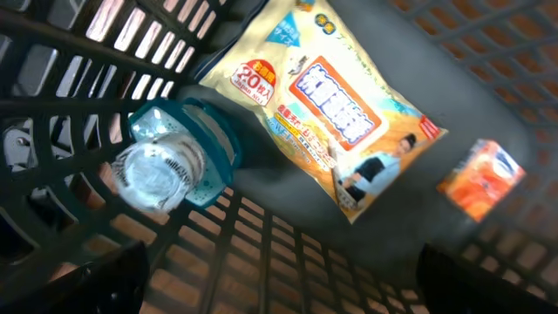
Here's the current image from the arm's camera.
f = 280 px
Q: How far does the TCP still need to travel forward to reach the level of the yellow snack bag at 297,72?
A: About 19.1 cm.
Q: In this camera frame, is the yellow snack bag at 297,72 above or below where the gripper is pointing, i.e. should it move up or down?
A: The answer is up.
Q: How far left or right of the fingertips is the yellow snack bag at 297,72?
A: Roughly 1.5 cm to the right.
